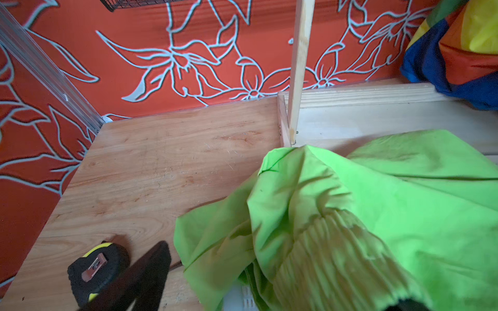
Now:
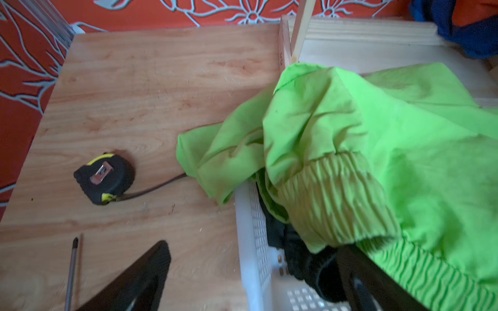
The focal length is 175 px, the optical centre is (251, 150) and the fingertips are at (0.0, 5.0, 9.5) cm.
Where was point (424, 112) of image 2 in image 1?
[430, 192]
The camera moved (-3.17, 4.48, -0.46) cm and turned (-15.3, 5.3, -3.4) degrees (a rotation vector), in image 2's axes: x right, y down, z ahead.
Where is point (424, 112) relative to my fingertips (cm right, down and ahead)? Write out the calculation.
In image 1: (430, 192)
Lens distortion: small, but non-square pixels can throw off triangulation
Depth by eye ≈ 18.5 cm
Right of the camera ≈ 18.4 cm
Down from the camera ≈ -3.7 cm
From the fingertips = (right, down, depth) - fingertips = (18.4, -3.7, 18.5) - (0.0, 5.0, 9.5) = (18.4, -8.7, 9.0) cm
Between the fingers? no
